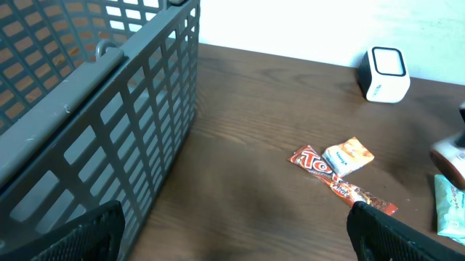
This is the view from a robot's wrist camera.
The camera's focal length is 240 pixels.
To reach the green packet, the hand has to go right.
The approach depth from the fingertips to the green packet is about 21.7 cm.
